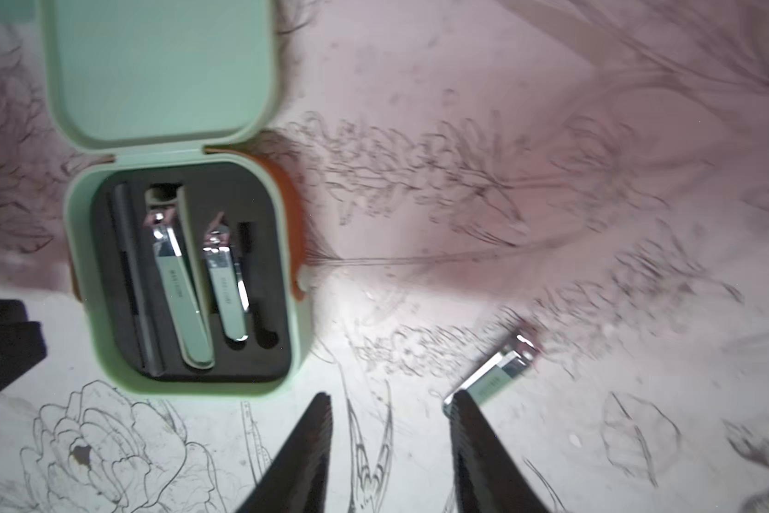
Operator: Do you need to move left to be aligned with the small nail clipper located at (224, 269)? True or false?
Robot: true
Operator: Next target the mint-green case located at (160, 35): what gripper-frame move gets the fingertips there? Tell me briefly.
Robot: Should be 4.3 inches left, 3.9 inches up and 4.0 inches forward.
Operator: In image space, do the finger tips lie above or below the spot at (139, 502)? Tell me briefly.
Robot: In the picture, the finger tips are above the spot at (139, 502).
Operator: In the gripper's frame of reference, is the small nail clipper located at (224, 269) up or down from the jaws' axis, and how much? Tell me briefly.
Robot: The small nail clipper located at (224, 269) is 0.4 inches up.
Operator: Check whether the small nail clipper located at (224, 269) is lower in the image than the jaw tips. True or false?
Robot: False.
